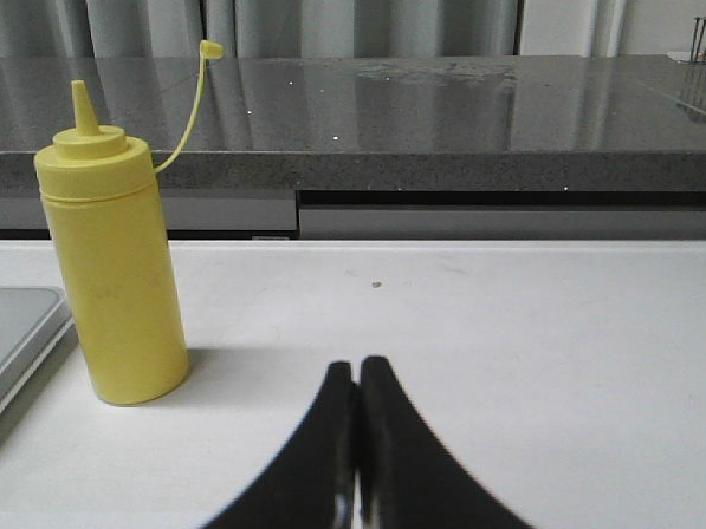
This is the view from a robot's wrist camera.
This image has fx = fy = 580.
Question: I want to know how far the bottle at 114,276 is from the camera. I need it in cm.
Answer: 33.6 cm

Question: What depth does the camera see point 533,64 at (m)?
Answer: 0.978 m

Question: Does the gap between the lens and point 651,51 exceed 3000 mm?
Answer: No

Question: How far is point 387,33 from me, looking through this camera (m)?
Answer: 1.142 m

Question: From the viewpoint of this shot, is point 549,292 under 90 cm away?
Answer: Yes

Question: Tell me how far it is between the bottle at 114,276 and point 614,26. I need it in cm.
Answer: 102.3 cm

